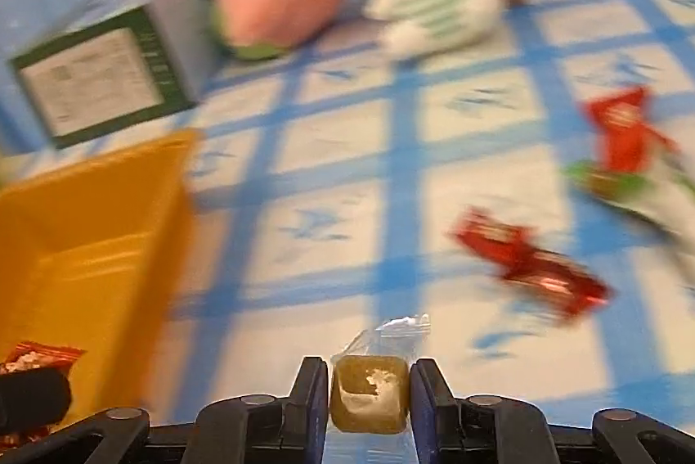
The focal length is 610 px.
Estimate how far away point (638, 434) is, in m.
0.082
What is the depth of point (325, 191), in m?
0.438
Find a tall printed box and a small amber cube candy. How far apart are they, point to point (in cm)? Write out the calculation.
Tall printed box: at (140, 54), depth ≈ 59.4 cm
Small amber cube candy: at (371, 386), depth ≈ 13.2 cm
Gap across the image ≈ 32.2 cm
Depth gap = 59.4 - 13.2 = 46.2 cm
Distance = √(gap across the image² + depth gap²) = √(32.2² + 46.2²) = 56.3 cm
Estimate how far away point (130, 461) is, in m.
0.079
